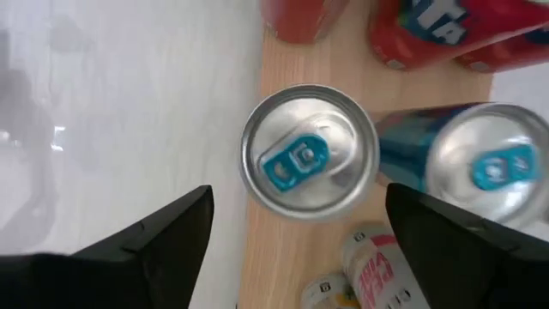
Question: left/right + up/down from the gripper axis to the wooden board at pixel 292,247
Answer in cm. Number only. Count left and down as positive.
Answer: (-0.8, 10.5)

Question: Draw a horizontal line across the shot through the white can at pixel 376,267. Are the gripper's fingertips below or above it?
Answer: Above

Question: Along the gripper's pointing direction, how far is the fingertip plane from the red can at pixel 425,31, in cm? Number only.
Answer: 7.0

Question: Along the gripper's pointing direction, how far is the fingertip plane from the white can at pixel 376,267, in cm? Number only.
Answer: 4.7

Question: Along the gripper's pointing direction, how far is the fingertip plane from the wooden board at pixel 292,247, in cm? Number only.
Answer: 10.3

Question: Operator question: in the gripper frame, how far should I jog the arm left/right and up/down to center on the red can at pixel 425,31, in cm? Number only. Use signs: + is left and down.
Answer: (-7.4, -6.6)

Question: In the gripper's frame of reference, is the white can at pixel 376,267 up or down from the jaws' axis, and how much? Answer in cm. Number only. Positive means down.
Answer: 7.5

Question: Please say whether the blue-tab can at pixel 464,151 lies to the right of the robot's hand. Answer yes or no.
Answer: Yes

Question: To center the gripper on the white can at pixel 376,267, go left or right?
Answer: right

